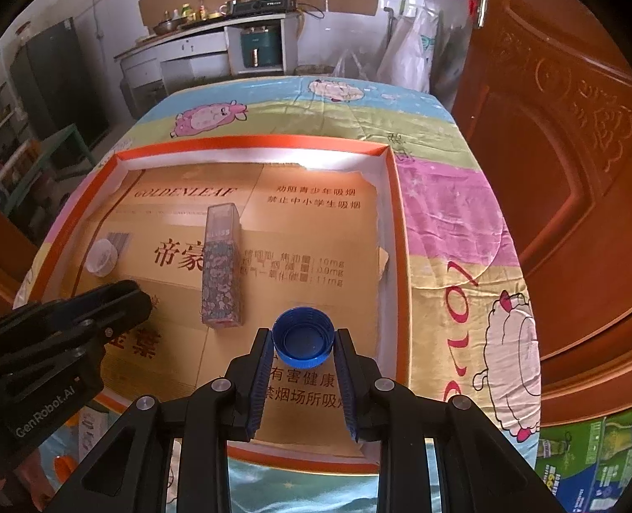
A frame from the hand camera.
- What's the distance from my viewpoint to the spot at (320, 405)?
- around 12.3 cm
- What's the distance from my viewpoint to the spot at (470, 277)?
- around 17.0 cm
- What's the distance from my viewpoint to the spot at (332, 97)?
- around 33.0 cm
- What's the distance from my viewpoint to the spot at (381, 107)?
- around 31.9 cm
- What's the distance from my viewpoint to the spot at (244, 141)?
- around 20.8 cm
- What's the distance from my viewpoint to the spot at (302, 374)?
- around 13.2 cm
